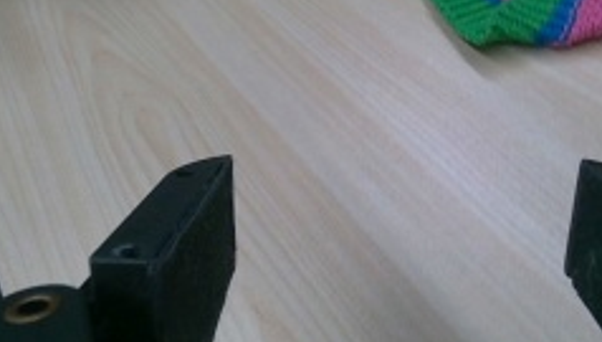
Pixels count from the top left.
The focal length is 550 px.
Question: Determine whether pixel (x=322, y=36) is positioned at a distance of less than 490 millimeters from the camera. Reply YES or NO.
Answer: YES

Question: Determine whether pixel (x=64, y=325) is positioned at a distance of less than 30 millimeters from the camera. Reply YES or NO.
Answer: NO

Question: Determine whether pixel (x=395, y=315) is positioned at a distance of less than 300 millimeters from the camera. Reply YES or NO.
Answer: YES

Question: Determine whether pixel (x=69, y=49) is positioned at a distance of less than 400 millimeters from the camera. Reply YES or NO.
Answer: YES

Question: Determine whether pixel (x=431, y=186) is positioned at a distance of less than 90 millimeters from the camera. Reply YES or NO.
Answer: NO

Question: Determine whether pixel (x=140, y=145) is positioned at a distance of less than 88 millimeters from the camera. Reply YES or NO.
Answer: NO

